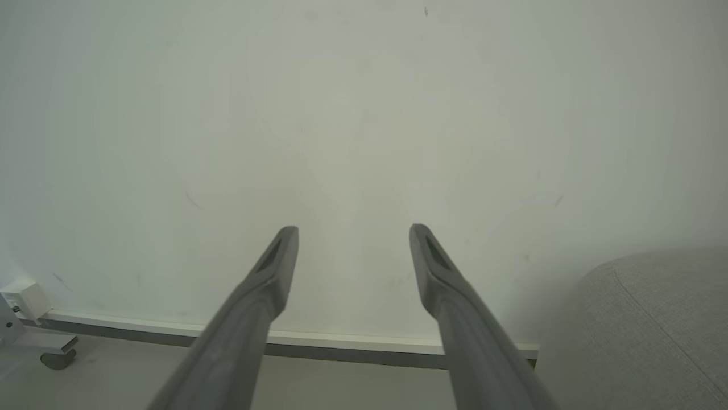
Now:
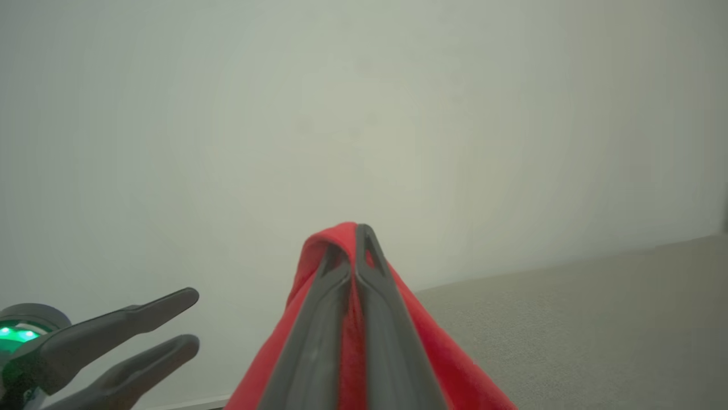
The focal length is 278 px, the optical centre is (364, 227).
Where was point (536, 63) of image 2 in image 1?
out of view
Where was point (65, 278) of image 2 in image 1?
[138, 189]
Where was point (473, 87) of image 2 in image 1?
out of view
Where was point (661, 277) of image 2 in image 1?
out of view
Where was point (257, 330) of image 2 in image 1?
[359, 283]
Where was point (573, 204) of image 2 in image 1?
out of view
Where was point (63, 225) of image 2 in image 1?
[126, 118]
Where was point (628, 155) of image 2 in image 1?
out of view
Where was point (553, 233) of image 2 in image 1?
out of view
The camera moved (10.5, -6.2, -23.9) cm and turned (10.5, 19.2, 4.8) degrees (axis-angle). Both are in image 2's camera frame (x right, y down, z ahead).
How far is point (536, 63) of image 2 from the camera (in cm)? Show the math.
Same point in image 1: out of view, so can't triangulate
Depth by eye ~ 58.9 cm
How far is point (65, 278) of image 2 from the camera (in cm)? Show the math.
Same point in image 1: (138, 189)
Lens distortion: too large to triangulate
Depth by eye ~ 55.1 cm
